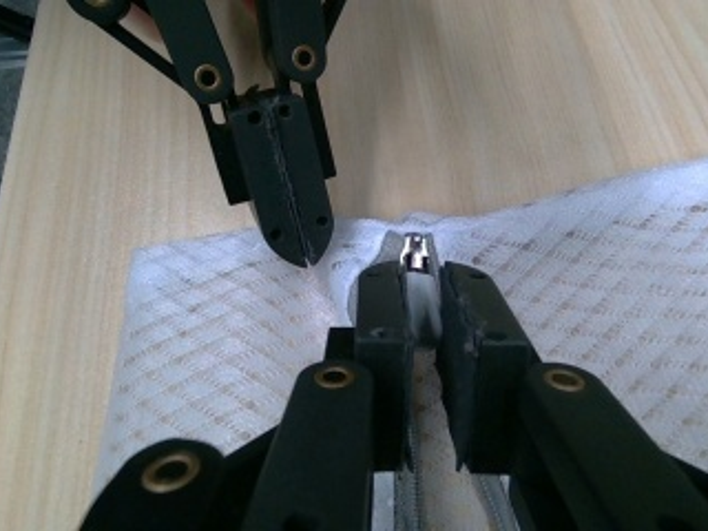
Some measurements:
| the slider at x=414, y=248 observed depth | 4 inches |
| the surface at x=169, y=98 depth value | 6 inches |
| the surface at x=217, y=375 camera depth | 5 inches |
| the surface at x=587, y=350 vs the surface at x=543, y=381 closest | The surface at x=543, y=381 |
